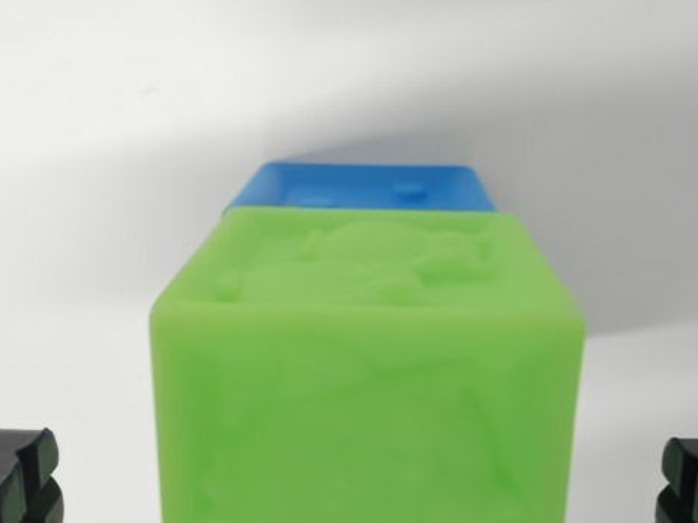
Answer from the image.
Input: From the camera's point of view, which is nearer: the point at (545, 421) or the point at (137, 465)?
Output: The point at (545, 421) is nearer.
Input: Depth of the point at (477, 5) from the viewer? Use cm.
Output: I'd estimate 17.7 centimeters.
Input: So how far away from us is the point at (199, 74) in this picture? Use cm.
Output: Somewhere near 18.5 centimeters.
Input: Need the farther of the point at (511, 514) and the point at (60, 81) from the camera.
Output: The point at (60, 81), I'd say.
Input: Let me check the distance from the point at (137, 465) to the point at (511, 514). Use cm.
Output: Close to 14.8 centimeters.
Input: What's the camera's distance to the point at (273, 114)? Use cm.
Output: Estimated at 18.7 centimeters.
